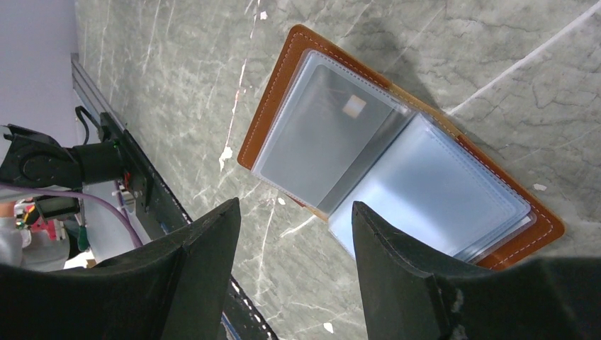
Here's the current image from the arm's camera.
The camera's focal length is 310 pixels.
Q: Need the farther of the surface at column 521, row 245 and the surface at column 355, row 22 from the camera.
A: surface at column 355, row 22
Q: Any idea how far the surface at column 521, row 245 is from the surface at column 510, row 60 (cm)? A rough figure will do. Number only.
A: 8
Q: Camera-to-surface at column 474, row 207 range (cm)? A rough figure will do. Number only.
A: 14
